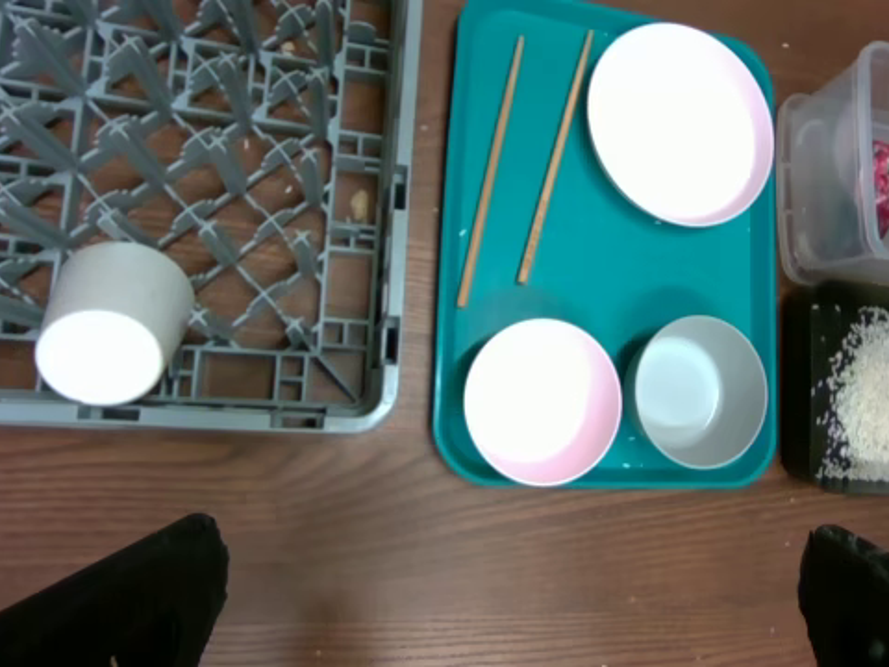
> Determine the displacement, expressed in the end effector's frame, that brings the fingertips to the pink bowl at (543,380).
right 0.8 inches / down 6.4 inches / forward 13.0 inches
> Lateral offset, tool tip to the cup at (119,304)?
left 8.2 inches
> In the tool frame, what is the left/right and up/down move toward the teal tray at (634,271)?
right 4.0 inches / down 4.2 inches
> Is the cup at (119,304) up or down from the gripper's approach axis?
down
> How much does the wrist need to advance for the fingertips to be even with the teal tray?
16.6 inches
